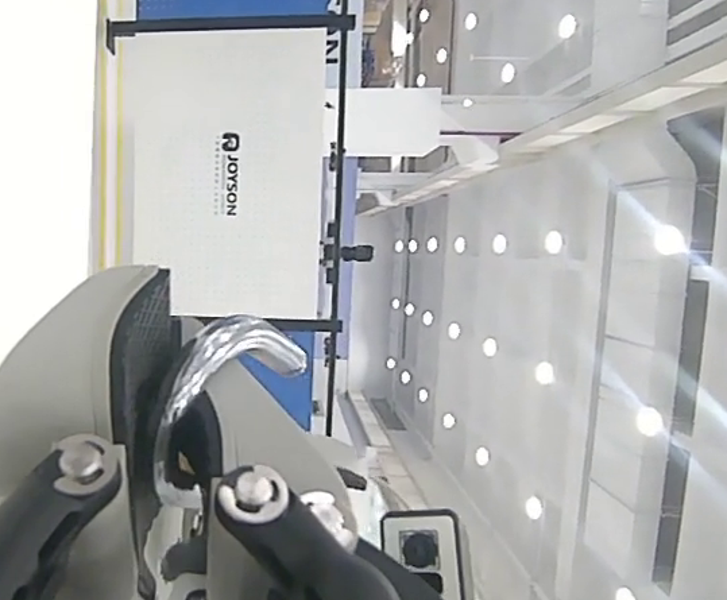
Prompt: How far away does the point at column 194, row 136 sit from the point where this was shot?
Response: 139.9 in.

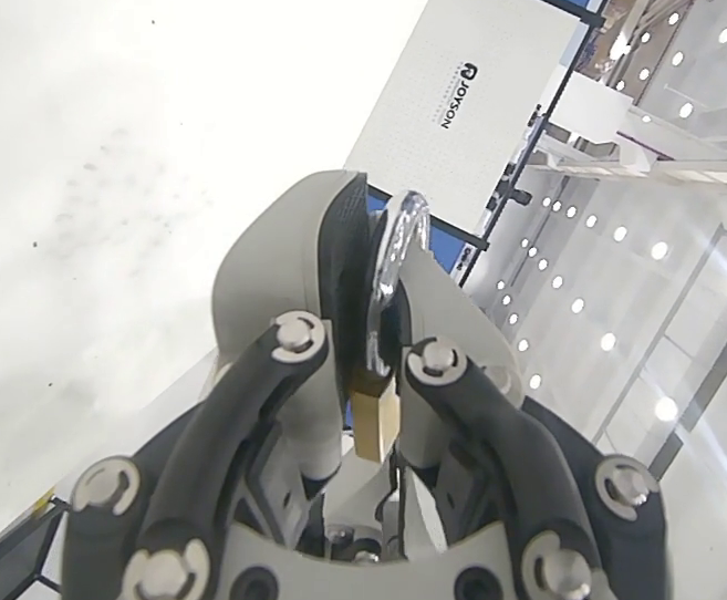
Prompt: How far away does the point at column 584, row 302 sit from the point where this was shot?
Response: 306.4 in.

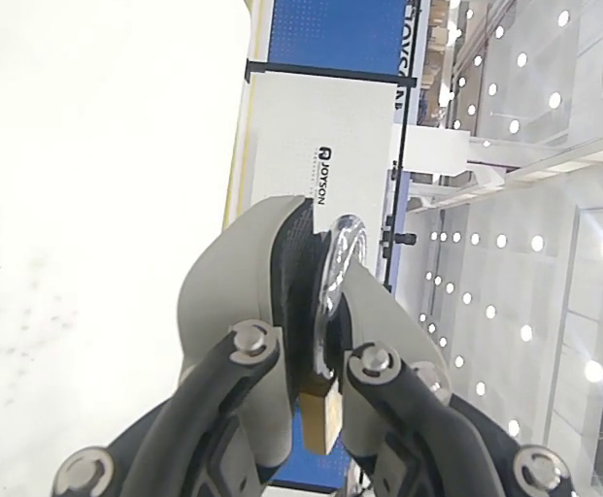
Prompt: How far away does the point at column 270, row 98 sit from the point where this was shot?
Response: 148.3 in.

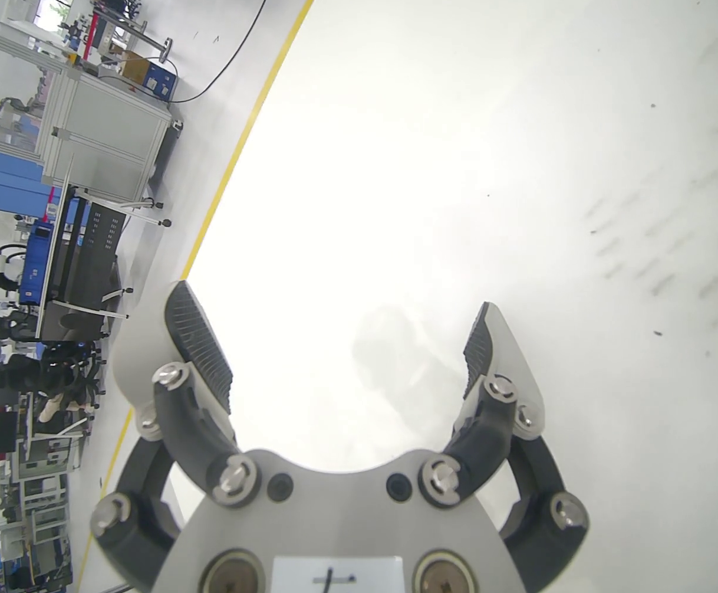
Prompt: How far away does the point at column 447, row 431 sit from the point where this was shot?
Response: 6.4 in.

